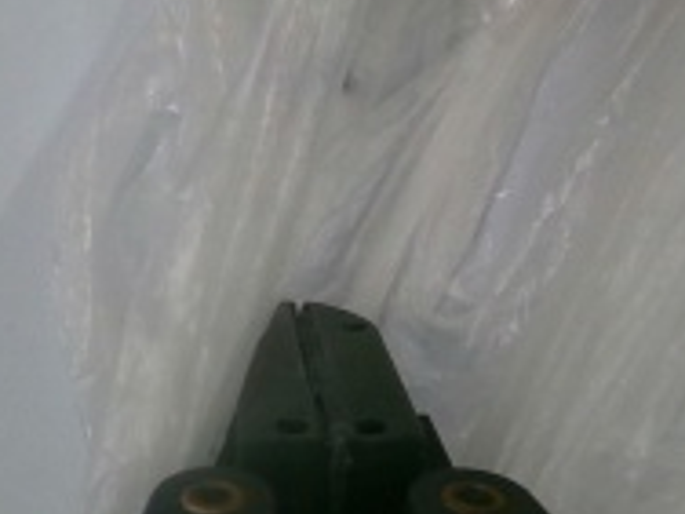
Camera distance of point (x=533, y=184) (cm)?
The range from the camera to point (x=533, y=184) is 11.0 cm.
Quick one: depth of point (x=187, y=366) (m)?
In camera coordinates, point (x=187, y=366) has a depth of 0.095 m.
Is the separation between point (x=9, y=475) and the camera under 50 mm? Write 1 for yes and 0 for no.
0
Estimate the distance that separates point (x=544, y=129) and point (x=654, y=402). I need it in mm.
Straight-line distance, point (x=544, y=129) to point (x=654, y=402): 38 mm.
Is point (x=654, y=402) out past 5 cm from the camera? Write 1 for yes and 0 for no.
1
